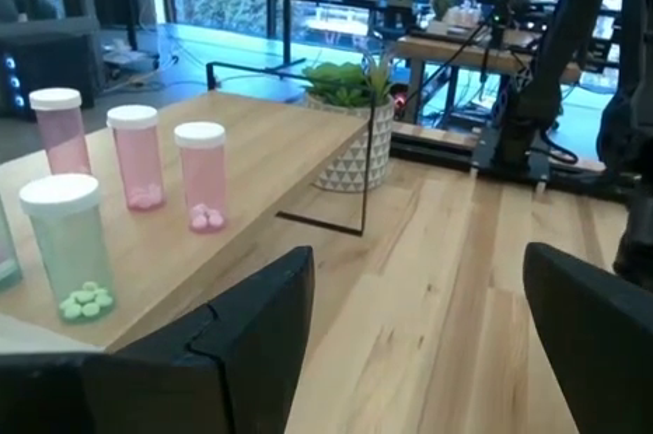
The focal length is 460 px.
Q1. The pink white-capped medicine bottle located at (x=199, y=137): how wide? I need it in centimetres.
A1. 2.2 cm

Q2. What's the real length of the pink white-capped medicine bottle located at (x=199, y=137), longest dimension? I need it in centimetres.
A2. 6.5 cm

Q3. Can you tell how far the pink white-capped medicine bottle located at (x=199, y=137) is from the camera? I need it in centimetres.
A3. 24.5 cm

